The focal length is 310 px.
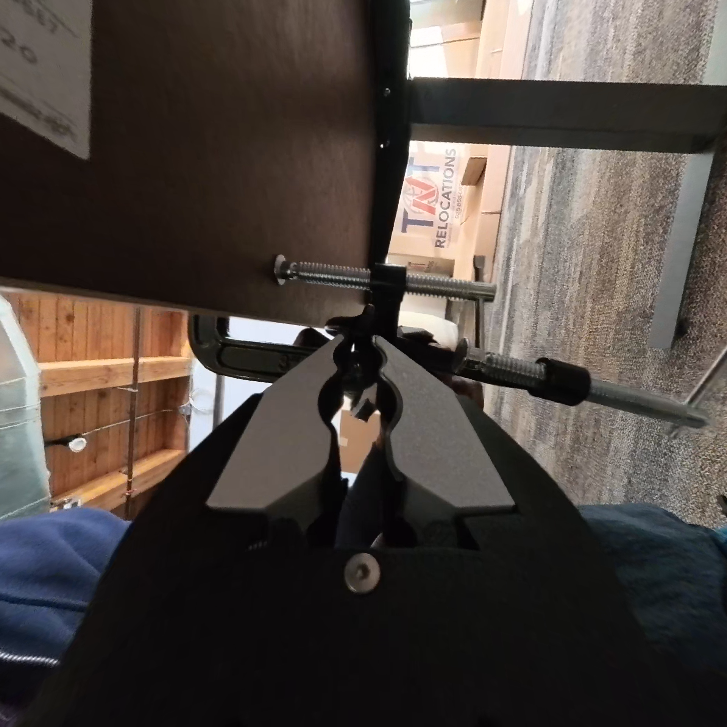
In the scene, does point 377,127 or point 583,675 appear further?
point 377,127

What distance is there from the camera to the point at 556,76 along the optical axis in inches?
55.67

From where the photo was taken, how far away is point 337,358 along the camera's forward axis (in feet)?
0.38

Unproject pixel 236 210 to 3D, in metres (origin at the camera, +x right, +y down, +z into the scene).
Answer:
(-0.059, -0.071, 0.141)

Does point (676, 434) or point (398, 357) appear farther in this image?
point (676, 434)

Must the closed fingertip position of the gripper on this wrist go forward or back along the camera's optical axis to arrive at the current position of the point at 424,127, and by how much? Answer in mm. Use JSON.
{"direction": "forward", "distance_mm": 496}

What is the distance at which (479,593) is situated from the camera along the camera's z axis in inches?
1.91

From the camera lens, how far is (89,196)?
76 millimetres

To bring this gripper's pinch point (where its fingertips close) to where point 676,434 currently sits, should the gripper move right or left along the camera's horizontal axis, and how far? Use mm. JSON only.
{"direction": "right", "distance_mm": 651}

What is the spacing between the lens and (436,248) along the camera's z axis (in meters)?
2.88

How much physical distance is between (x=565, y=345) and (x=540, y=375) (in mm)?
1136

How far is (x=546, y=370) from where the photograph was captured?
148mm

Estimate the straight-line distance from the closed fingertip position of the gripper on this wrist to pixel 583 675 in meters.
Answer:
0.13

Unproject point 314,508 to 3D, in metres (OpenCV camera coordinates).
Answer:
(-0.011, 0.034, 0.071)

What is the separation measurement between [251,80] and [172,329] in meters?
4.46

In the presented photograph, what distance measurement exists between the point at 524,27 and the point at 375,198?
2.31 meters

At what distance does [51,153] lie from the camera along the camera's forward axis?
2.64 inches

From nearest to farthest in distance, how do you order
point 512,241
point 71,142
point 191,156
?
point 71,142 → point 191,156 → point 512,241

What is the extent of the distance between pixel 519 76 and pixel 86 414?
4409 mm

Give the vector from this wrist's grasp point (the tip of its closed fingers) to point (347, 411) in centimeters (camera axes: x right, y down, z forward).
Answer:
(-12.2, 39.4, 224.2)

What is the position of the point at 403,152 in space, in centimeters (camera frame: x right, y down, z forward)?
(9.1, -48.4, 70.1)

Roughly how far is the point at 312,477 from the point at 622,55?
155.0 cm

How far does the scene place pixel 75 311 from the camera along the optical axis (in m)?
2.73

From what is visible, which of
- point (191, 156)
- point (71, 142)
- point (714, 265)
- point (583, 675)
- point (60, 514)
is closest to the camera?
point (583, 675)

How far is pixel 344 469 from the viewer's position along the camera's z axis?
2.48 meters

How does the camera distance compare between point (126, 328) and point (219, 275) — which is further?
point (126, 328)

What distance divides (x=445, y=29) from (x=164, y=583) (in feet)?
15.49
